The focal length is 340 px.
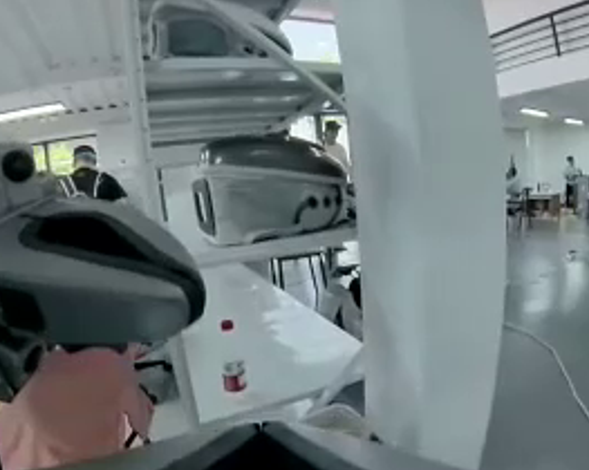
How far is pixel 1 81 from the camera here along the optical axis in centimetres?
292.0

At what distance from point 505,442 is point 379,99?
1.163 m

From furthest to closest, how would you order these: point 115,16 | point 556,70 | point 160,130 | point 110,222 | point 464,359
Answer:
point 556,70 → point 115,16 → point 160,130 → point 464,359 → point 110,222

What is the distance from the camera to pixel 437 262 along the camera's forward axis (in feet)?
1.998

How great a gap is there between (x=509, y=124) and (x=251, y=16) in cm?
639.5

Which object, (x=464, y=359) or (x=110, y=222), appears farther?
(x=464, y=359)

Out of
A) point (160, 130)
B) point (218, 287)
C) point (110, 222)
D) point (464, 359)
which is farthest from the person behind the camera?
point (218, 287)

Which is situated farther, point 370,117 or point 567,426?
point 567,426

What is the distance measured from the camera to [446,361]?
653 millimetres

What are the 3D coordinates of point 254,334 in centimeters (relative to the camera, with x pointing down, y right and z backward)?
(38.5, -15.4, -126.2)

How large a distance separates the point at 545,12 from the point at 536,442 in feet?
24.536

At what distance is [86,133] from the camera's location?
492.5 cm

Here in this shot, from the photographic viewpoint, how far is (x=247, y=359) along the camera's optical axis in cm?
107.5

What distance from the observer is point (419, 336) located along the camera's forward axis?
2.082ft

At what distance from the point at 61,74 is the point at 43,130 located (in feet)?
6.464

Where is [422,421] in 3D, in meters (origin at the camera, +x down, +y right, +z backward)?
(0.398, 0.281, -0.649)

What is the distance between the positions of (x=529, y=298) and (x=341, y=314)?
5.193 feet

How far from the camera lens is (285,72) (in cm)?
81.8

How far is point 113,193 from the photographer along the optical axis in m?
2.542

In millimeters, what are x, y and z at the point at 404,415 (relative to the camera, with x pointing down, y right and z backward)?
(411, 258, -704)

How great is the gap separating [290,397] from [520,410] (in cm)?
95.7

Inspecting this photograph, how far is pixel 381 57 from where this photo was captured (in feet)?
2.012
